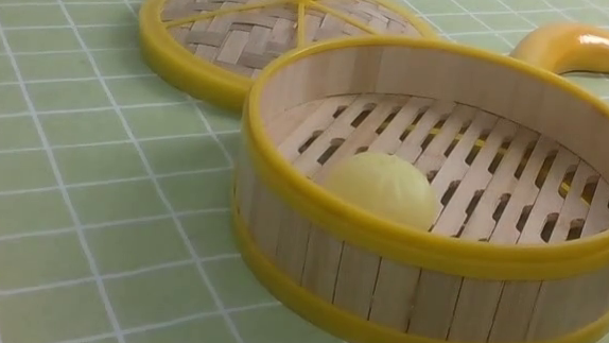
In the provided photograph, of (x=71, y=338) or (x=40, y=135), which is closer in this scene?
(x=71, y=338)

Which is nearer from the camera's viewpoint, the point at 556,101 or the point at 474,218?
the point at 474,218

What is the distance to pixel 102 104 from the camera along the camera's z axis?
59.3 cm

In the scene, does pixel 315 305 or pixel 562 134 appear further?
pixel 562 134

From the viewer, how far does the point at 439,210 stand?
493mm

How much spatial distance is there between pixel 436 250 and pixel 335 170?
0.253ft

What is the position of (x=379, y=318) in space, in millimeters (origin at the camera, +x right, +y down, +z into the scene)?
(33, 65, 427)

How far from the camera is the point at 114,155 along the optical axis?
1.787 feet

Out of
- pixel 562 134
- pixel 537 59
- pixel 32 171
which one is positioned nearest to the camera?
pixel 32 171

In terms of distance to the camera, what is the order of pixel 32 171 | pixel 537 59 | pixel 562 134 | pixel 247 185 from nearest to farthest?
1. pixel 247 185
2. pixel 32 171
3. pixel 562 134
4. pixel 537 59

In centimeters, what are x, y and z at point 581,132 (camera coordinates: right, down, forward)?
(16.2, -2.3, 55.1)

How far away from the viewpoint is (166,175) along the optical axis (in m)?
0.54

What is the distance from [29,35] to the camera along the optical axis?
660 mm

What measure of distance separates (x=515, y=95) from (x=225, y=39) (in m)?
0.20

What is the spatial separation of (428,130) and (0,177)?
24.1 cm

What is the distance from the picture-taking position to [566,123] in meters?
0.56

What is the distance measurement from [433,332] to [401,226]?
53mm

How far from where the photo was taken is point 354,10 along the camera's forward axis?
0.71 m

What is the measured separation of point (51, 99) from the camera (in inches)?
23.18

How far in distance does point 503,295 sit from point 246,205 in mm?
134

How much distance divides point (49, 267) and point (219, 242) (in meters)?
0.08

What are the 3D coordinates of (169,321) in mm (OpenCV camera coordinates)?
(-60, 67, 433)

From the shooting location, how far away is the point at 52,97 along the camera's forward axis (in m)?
0.59
